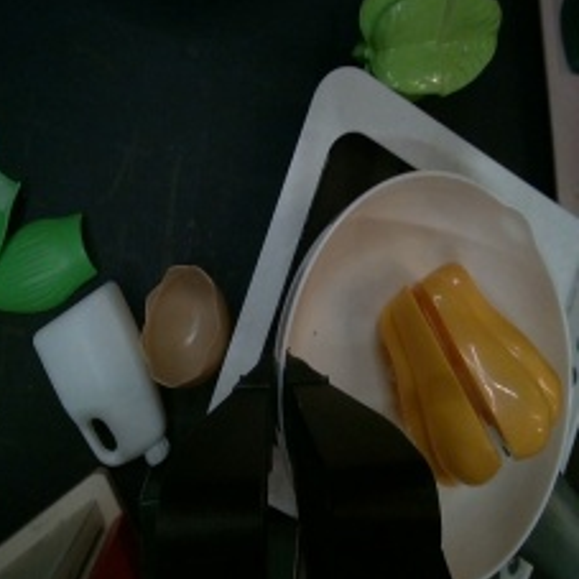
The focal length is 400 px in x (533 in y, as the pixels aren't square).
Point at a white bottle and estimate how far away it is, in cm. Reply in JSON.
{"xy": [105, 378], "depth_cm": 16.8}
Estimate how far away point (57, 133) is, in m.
0.180
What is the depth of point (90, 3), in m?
0.178
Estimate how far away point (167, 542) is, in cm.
7.0
